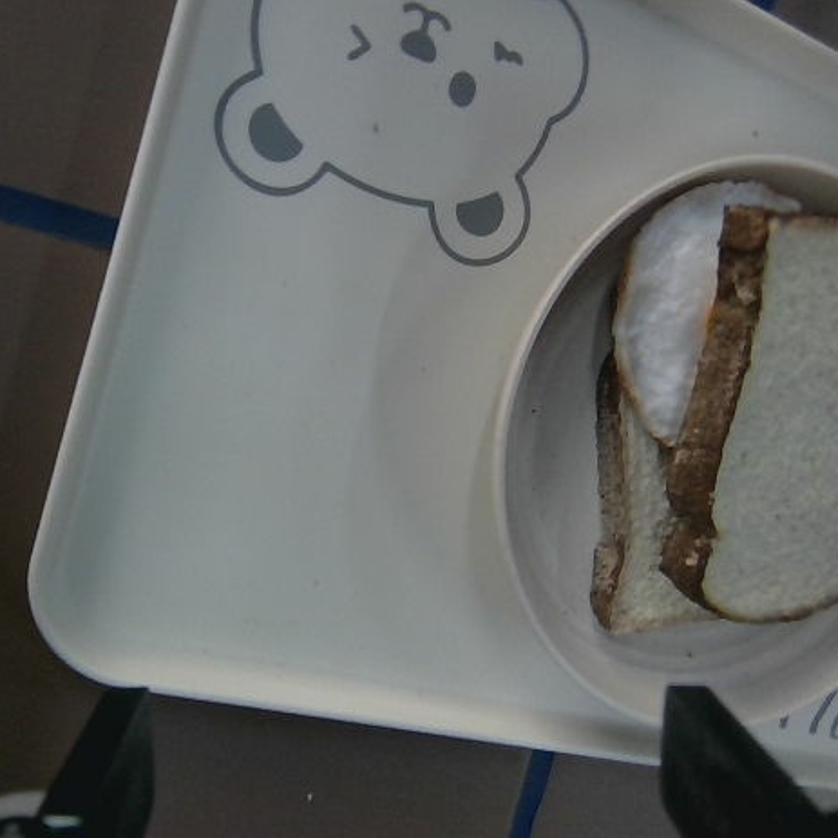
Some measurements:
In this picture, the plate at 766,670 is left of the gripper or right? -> right
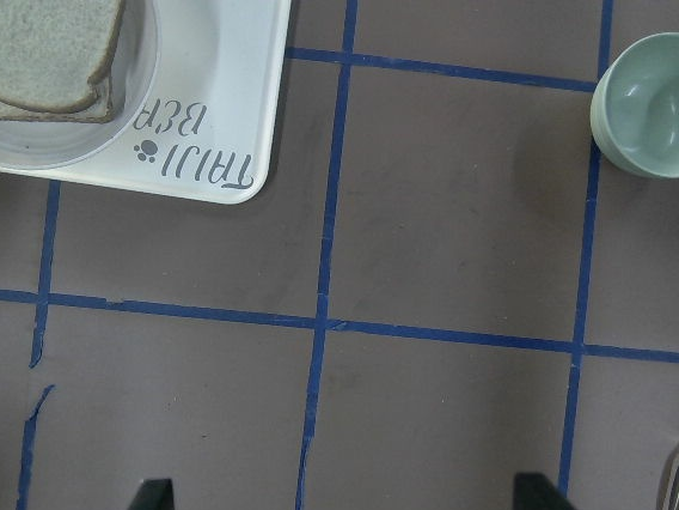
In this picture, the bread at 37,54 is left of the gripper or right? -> left
